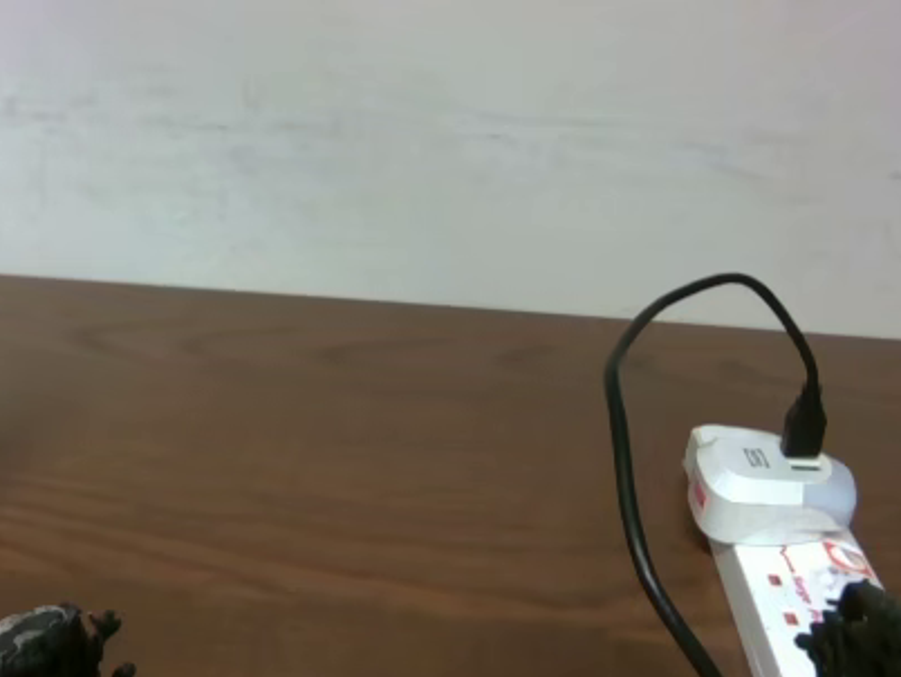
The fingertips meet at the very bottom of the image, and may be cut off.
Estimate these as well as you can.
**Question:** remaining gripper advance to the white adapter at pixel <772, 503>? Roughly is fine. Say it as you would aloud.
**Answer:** Twenty centimetres

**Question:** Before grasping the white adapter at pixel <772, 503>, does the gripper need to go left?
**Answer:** No

